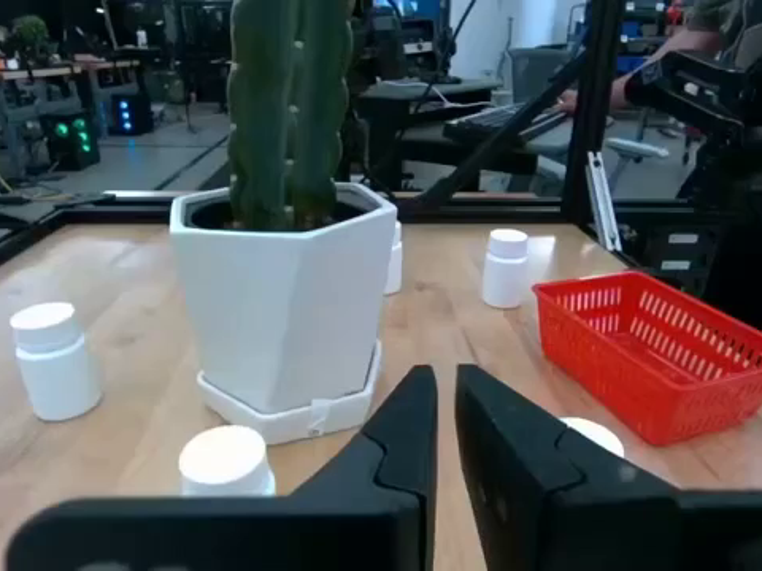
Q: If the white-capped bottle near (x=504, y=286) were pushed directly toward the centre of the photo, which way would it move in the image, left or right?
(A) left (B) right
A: (A)
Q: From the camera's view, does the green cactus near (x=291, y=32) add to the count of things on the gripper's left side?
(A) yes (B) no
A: (A)
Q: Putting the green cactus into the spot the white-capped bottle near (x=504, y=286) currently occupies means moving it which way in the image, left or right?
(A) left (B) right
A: (B)
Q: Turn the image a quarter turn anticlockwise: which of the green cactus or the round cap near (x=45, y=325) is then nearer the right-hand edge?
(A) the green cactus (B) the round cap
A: (B)
